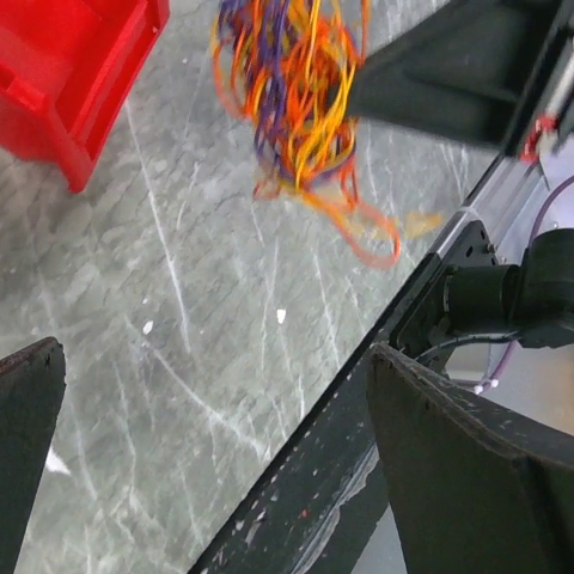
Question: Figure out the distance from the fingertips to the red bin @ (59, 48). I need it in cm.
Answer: Estimated at 21.6 centimetres.

